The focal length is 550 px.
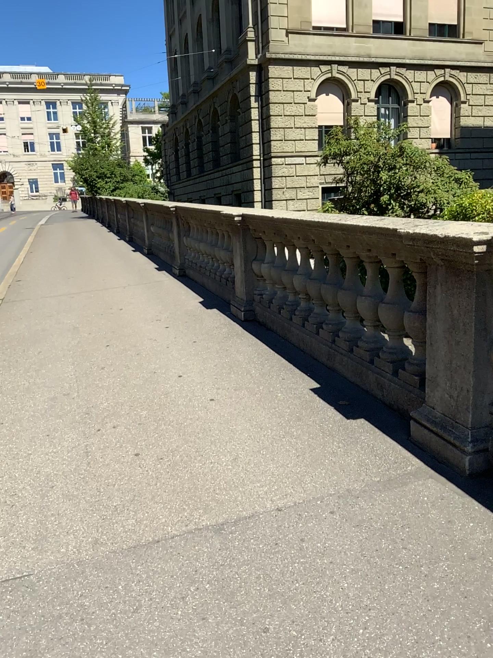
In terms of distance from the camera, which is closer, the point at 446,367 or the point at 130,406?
the point at 446,367

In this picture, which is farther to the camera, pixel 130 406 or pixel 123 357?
pixel 123 357

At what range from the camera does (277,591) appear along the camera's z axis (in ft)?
6.07

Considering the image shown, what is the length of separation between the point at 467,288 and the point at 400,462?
2.89 ft

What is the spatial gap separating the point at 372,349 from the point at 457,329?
1.02 metres

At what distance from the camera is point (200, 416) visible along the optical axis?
327cm

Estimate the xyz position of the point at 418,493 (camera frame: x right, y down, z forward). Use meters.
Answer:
(0.73, 0.71, 2.35)

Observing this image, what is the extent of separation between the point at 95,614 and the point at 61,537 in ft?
1.60

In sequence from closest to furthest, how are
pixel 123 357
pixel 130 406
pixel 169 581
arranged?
pixel 169 581, pixel 130 406, pixel 123 357

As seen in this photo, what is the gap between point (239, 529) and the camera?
7.19ft

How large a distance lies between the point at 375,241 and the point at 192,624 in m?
2.12

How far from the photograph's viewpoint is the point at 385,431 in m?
2.94

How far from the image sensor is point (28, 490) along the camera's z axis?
257cm

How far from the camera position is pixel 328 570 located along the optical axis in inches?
75.9

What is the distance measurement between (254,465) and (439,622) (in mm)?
1152

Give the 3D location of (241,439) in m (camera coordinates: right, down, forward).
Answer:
(-0.03, 0.60, 2.94)

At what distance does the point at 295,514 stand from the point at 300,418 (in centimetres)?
93

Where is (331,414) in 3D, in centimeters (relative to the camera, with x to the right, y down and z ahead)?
(49, 50, 319)

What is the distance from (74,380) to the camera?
3947 mm

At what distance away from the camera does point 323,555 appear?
2012 millimetres

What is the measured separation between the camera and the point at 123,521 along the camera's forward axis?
2285 mm

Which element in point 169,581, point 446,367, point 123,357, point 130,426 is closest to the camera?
point 169,581
